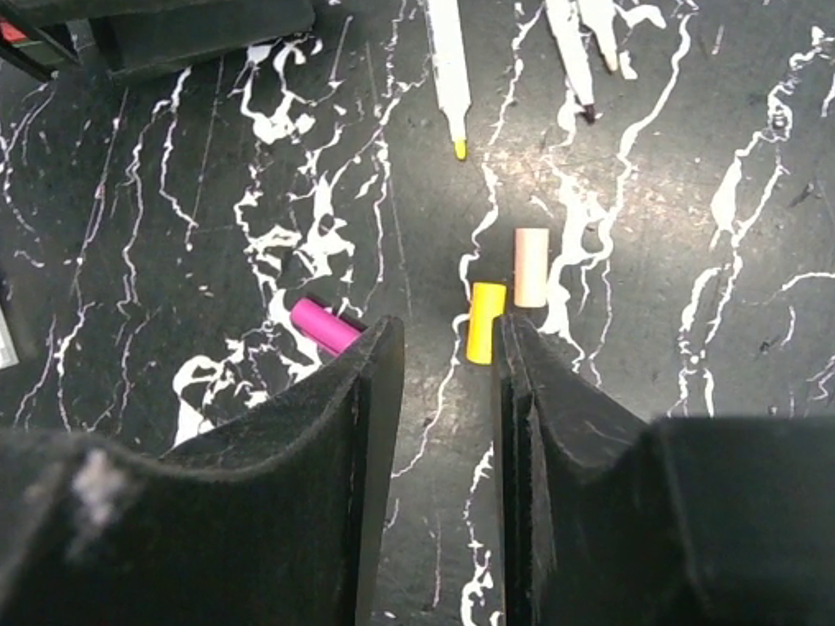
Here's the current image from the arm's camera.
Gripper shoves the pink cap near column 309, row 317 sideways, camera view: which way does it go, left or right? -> left
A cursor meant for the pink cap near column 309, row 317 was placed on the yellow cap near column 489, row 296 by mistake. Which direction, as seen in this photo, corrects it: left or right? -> left
